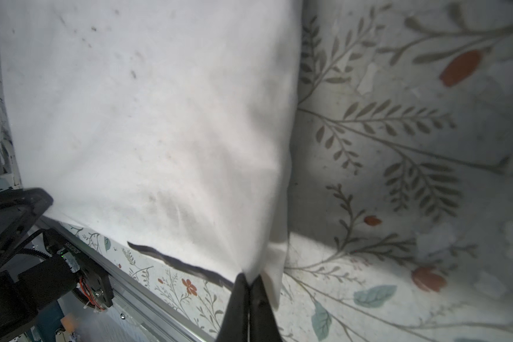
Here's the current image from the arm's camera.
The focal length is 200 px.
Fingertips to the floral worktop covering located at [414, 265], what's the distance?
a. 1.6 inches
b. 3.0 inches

b.

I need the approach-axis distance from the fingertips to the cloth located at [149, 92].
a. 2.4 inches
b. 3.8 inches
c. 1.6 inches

c.

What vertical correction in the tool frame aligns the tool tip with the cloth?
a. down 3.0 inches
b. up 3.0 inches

b.

